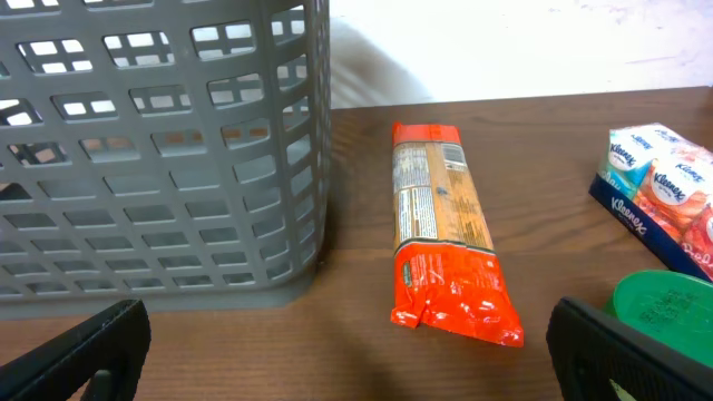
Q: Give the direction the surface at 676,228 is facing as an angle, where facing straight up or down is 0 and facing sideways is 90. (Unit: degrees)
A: 89
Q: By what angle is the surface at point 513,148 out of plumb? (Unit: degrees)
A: 90
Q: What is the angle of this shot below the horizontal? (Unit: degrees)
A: 37
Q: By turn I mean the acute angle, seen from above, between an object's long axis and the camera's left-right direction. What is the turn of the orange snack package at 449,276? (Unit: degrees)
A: 85
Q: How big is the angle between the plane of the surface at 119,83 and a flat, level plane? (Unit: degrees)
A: 85
